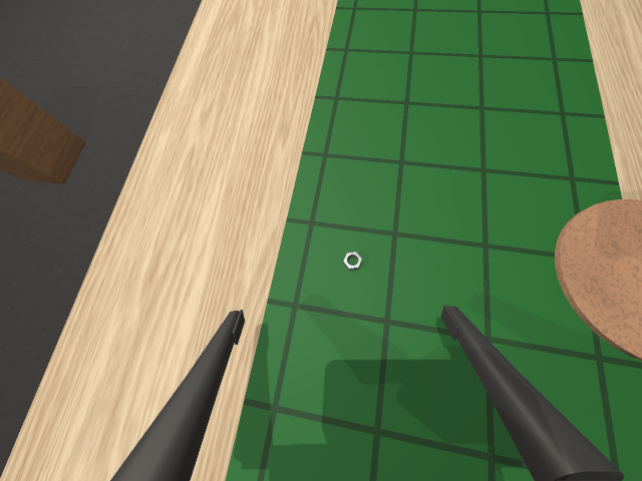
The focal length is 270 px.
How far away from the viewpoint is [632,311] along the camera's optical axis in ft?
0.459

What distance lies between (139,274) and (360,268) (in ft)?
0.470

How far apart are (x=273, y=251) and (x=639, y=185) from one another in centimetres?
23.5

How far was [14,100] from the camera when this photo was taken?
0.986m

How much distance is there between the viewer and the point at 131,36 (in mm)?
1497

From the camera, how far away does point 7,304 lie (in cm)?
101.4

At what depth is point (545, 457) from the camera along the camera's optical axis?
0.237 ft

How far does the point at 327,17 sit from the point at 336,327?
27.1 cm

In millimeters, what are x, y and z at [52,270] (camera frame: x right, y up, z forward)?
(-1055, -116, 1047)

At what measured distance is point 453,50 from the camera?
0.217 meters

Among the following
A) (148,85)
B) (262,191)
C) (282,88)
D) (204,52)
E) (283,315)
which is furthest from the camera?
(148,85)

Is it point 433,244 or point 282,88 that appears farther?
point 282,88

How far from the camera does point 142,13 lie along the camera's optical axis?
156.1cm

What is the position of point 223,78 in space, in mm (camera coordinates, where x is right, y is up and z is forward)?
(-84, 139, 228)

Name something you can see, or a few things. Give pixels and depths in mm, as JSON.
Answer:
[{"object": "nut", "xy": [349, 256], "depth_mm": 162}]

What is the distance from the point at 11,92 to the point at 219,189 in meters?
1.412

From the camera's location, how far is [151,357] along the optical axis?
15.6cm

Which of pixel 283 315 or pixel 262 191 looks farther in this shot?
pixel 262 191
